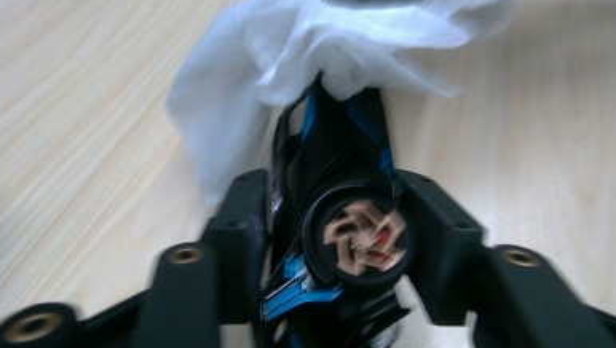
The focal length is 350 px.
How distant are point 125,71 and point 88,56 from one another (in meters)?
0.03

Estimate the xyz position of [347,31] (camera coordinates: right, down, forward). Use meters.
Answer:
(0.008, -0.029, 0.071)

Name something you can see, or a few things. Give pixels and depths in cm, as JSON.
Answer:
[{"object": "wipe", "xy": [321, 37], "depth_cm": 7.2}]

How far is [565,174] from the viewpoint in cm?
15.9

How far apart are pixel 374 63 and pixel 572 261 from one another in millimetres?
122

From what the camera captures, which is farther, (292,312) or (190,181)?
(190,181)

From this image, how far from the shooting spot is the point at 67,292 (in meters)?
0.13

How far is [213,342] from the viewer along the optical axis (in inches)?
1.87

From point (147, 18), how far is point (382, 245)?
24.2 centimetres

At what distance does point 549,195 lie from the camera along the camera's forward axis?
0.503 feet

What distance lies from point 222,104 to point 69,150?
109mm

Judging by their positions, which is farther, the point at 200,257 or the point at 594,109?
the point at 594,109

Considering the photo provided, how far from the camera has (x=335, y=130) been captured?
8.5cm

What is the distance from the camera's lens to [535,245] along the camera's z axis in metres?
0.14

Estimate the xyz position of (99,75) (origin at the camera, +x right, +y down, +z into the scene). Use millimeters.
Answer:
(-126, -60, 206)

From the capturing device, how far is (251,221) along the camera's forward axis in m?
0.07

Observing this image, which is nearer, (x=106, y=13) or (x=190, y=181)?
(x=190, y=181)

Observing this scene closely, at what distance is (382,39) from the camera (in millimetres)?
73
